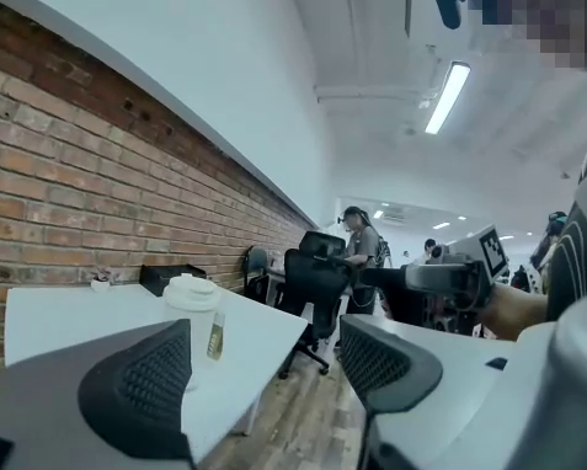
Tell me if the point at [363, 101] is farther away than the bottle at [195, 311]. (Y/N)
Y
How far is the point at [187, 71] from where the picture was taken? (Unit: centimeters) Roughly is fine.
Around 43 cm
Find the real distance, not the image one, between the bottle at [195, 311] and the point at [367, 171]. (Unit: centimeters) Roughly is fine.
Around 361 cm
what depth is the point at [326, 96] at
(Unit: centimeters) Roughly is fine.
Around 183 cm
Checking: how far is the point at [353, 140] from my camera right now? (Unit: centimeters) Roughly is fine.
Around 307 cm
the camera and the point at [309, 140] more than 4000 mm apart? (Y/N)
N
